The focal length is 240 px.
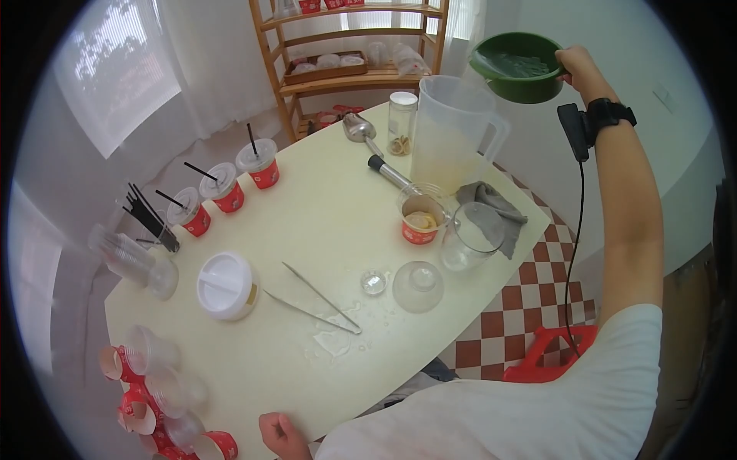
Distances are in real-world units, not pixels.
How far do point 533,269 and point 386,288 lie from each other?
1.237 metres

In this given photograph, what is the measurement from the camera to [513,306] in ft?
3.493

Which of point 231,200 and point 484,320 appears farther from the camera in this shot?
point 484,320

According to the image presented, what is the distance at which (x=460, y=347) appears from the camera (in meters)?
0.993

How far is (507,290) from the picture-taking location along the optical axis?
1106mm

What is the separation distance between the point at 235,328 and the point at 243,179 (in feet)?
1.261

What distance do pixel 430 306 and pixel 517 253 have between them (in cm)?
22.8

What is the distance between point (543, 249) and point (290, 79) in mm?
1702

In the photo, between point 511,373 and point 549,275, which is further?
point 549,275

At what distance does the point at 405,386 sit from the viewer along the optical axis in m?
0.386

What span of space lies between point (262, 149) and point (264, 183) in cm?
8.0

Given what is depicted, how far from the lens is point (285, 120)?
0.932 meters

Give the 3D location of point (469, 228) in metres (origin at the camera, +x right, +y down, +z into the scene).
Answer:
(0.199, -0.005, 0.439)

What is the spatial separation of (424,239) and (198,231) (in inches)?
19.80

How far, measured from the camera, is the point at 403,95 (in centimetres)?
44.0

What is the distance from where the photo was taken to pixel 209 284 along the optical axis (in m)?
0.354

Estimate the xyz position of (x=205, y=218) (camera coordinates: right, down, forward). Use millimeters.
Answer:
(-382, -31, 460)

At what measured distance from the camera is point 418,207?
44.7 cm

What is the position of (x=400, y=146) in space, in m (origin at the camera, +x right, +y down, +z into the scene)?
(0.076, -0.202, 0.543)

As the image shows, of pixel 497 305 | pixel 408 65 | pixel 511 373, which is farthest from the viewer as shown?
pixel 497 305

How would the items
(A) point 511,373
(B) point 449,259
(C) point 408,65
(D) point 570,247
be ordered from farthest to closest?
(D) point 570,247
(A) point 511,373
(C) point 408,65
(B) point 449,259

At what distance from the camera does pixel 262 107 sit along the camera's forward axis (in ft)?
3.540

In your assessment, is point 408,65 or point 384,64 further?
point 384,64
